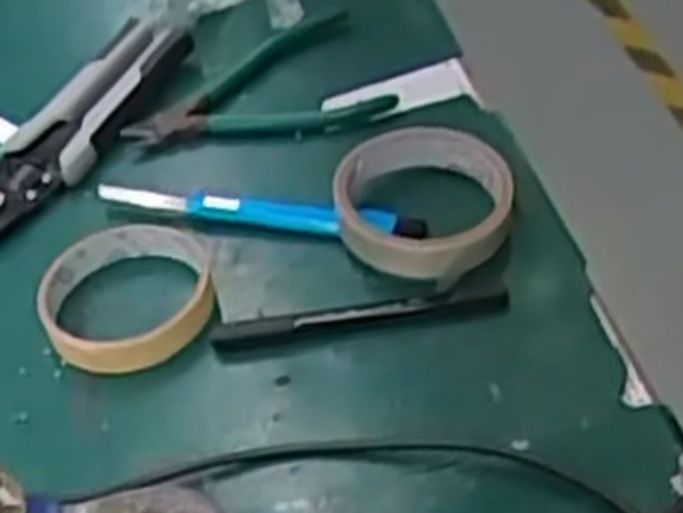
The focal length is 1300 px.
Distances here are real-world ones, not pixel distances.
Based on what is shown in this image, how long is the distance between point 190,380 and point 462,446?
135 mm

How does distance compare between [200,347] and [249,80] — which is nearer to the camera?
[200,347]

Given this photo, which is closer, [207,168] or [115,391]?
[115,391]

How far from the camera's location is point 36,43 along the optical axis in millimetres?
765

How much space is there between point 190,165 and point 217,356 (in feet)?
0.471

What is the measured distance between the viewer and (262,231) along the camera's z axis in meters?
0.650

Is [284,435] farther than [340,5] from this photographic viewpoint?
No

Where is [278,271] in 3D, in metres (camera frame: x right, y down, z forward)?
(-0.031, 0.008, 0.638)

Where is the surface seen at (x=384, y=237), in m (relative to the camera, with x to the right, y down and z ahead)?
(0.020, -0.009, 0.616)

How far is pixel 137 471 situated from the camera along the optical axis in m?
0.563

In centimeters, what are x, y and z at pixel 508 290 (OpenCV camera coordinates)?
(7.8, 1.6, 60.3)

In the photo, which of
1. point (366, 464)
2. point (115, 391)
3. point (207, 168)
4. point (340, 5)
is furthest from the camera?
point (340, 5)

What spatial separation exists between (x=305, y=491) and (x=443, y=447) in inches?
2.41

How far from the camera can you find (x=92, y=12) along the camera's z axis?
2.604 feet

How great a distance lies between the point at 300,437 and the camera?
1.842ft

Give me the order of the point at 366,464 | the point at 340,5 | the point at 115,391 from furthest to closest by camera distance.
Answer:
the point at 340,5
the point at 115,391
the point at 366,464

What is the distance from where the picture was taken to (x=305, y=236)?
2.119 ft

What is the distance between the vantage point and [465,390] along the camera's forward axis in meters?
0.568

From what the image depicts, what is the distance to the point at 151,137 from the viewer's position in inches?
28.04

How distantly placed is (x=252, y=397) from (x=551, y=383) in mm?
133

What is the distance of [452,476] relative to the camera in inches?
21.06

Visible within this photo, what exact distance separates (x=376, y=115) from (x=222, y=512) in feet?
0.840

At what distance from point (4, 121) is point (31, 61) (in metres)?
0.044
